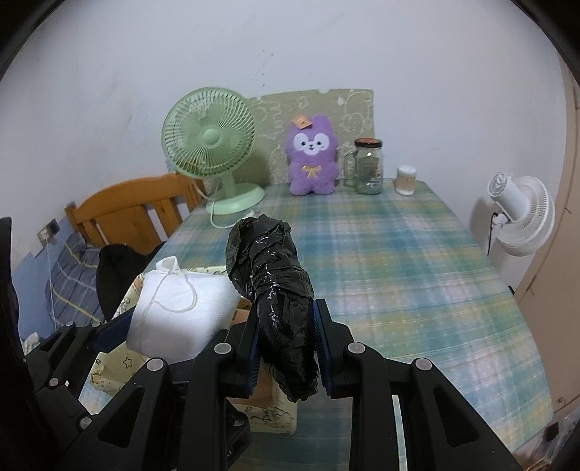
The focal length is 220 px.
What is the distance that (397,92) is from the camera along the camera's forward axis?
462 millimetres

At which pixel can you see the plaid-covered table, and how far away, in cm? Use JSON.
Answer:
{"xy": [398, 260], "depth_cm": 34.4}

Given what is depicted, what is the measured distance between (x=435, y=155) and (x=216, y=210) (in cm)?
68.8

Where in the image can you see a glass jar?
(368, 166)

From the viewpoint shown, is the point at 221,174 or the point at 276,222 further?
the point at 221,174

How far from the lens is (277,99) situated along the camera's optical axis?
0.526 metres

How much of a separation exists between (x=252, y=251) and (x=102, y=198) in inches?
41.25

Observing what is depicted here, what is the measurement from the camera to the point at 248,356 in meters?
0.075

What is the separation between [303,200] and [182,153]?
0.319 m

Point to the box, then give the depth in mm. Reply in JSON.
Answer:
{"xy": [119, 359], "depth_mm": 168}

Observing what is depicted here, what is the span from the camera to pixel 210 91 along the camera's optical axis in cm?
36.0

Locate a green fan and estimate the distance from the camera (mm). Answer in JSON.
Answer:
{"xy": [213, 144], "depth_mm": 419}

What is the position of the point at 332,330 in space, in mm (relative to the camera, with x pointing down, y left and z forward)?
(33, -18, 86)

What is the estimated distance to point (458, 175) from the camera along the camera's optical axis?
57.3 centimetres

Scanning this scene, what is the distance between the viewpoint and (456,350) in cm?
19.8

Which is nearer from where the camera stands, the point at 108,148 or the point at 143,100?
the point at 143,100

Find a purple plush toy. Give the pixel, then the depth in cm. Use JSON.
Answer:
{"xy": [313, 159], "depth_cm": 53.2}

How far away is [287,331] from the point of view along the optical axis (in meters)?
0.087

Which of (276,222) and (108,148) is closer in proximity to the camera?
(276,222)

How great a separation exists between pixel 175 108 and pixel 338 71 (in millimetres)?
430

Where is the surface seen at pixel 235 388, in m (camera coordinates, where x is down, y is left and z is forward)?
(0.047, 0.018, 0.063)

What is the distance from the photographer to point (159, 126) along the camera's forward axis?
1.886 ft

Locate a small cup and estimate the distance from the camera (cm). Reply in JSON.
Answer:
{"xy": [406, 179], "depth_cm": 50.8}
